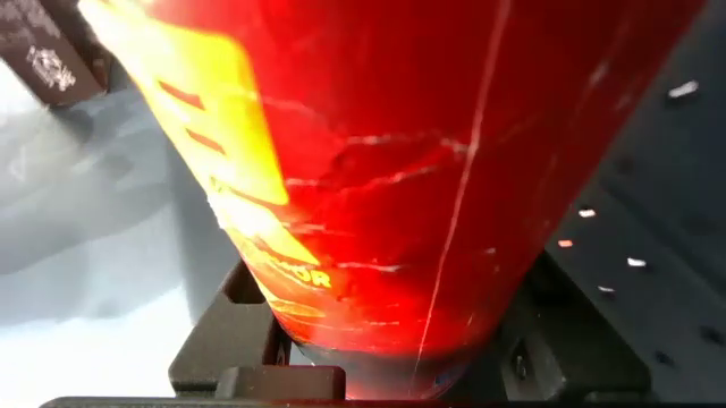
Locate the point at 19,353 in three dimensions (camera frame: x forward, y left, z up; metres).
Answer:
(0.177, 0.164, -0.072)

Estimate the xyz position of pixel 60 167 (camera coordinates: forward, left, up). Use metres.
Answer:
(0.251, 0.206, 0.025)

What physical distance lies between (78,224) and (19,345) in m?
0.070

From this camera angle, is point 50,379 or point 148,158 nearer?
point 50,379

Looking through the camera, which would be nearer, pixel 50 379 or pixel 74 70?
pixel 50 379

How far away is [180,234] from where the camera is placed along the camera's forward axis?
0.214m

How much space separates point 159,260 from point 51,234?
75mm

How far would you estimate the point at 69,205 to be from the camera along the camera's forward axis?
23.1 centimetres

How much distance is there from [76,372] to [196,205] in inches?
3.95

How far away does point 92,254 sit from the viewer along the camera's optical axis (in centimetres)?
20.8

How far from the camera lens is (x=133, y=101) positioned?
0.281 meters

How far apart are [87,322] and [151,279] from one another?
0.111 feet

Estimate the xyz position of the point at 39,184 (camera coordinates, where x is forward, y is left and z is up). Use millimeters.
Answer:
(242, 213, 13)

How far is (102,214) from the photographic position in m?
0.225

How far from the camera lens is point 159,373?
0.169 meters

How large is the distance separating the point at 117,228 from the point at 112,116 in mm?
107

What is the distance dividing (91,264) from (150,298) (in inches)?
1.81

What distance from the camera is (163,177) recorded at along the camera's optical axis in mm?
241

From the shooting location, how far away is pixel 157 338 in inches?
6.99

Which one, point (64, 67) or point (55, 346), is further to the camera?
point (64, 67)

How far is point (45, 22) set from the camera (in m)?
0.223
